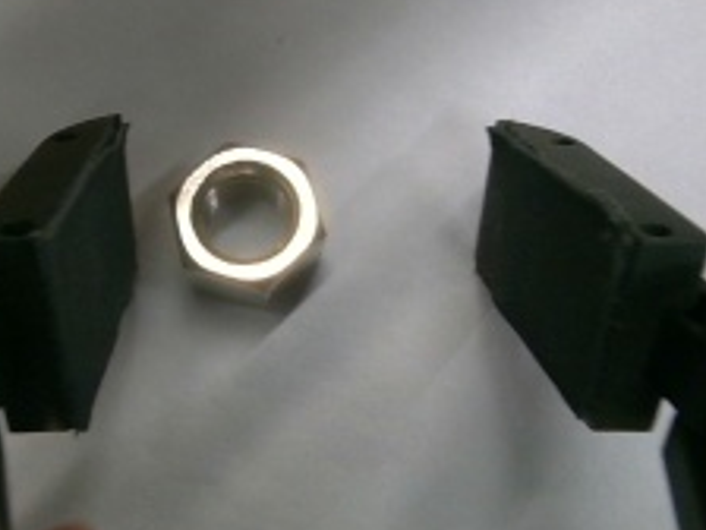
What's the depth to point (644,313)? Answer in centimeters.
approximately 7.5 centimeters
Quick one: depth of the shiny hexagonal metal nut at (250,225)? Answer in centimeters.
approximately 10.6 centimeters
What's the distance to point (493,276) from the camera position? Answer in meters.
approximately 0.106 meters
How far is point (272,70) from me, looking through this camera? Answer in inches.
approximately 4.5 inches
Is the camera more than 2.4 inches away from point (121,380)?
yep
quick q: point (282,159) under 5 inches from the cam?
yep
